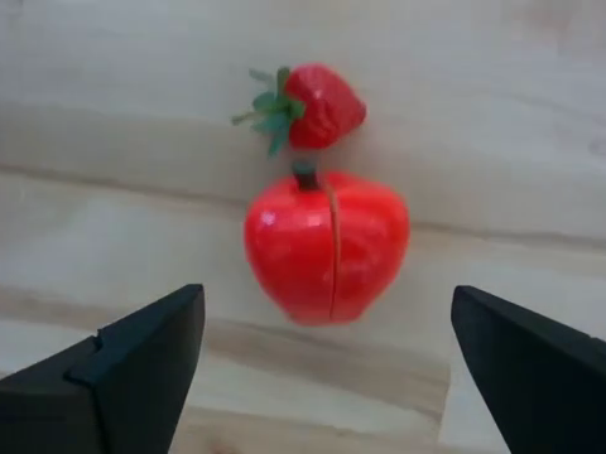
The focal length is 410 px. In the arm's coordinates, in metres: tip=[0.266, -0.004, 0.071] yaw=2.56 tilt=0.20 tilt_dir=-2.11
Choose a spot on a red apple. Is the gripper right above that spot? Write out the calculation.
Red apple: at (327, 246)
Going straight down, the gripper lands at: (324, 279)
Gap right in the image ≈ 0.000 m
Gap up in the image ≈ 0.011 m
Image right, in the arm's axes = (cos(yaw), sin(yaw)) = (cos(2.56), sin(2.56)) = (-0.836, 0.549)
Image up, in the arm's axes = (-sin(yaw), cos(yaw)) = (-0.549, -0.836)
Move = gap right · image right + gap up · image up = 0.000 · (-0.836, 0.549) + 0.011 · (-0.549, -0.836) = (-0.006, -0.009) m
Goal = tip + move = (0.266, -0.004) + (-0.006, -0.009) = (0.260, -0.013) m
Length of the move = √((-0.006)² + (-0.009)²) = 0.011 m
Lined up (within 0.02 m)? 0.011 < 0.02, so yes
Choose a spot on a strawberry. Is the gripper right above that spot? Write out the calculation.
Strawberry: at (314, 107)
Going straight down, the gripper lands at: (324, 279)
Gap right in the image ≈ -0.003 m
Gap up in the image ≈ 0.057 m
Image right, in the arm's axes = (cos(yaw), sin(yaw)) = (cos(2.56), sin(2.56)) = (-0.836, 0.549)
Image up, in the arm's axes = (-sin(yaw), cos(yaw)) = (-0.549, -0.836)
Move = gap right · image right + gap up · image up = -0.003 · (-0.836, 0.549) + 0.057 · (-0.549, -0.836) = (-0.029, -0.049) m
Goal = tip + move = (0.266, -0.004) + (-0.029, -0.049) = (0.237, -0.053) m
Length of the move = √((-0.029)² + (-0.049)²) = 0.057 m
Lined up (within 0.02 m)? 0.057 ≥ 0.02, so no
